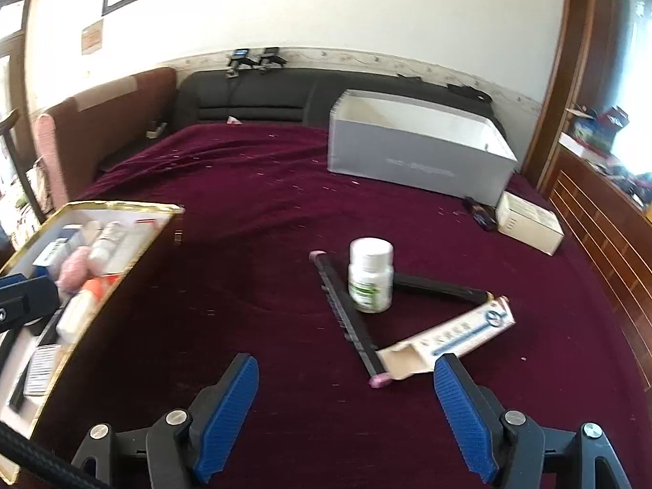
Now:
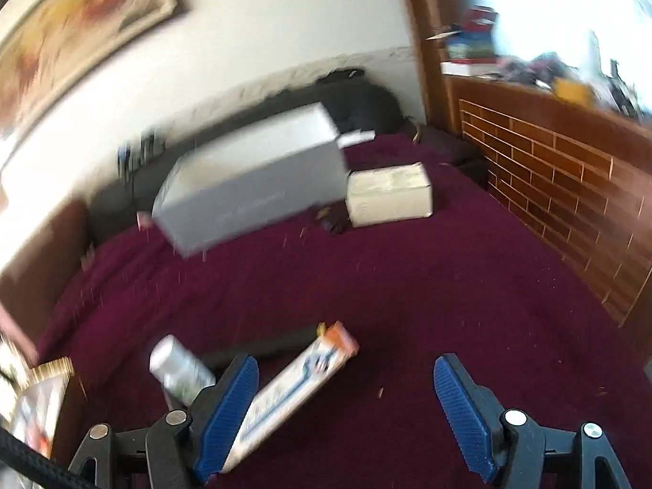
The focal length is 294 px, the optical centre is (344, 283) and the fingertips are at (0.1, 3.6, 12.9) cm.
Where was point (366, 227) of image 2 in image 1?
[508, 238]
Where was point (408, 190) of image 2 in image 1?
[548, 229]
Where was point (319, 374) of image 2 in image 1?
[496, 326]
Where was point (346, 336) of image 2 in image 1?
[509, 309]
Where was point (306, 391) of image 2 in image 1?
[488, 334]
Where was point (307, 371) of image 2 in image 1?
[488, 320]
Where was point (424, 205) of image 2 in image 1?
[551, 246]
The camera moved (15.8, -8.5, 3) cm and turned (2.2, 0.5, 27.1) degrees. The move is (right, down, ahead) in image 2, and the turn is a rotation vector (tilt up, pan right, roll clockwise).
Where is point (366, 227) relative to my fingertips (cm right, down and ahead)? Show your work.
In image 1: (508, 238)
Lens distortion: too large to triangulate
Depth ≈ 35.7 cm
Right of the camera = (x − centre x) × depth ÷ focal length = (366 − 344) × 35.7 ÷ 294 = 2.7 cm
Down from the camera = (y − centre y) × depth ÷ focal length = (227 − 283) × 35.7 ÷ 294 = -6.8 cm
Offset = (right, down, depth) − fingertips = (2.7, -6.8, 35.7) − (0.1, 3.6, 12.9) = (2.6, -10.4, 22.8) cm
Between the fingers? no
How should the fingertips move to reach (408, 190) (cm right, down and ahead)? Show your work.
In image 1: (548, 229)
Lens distortion: too large to triangulate
Depth ≈ 33.1 cm
Right of the camera ≈ 7.6 cm
Down from the camera ≈ -11.0 cm
Offset = (right, down, depth) − fingertips = (7.6, -11.0, 33.1) − (0.1, 3.6, 12.9) = (7.5, -14.6, 20.2) cm
Between the fingers? no
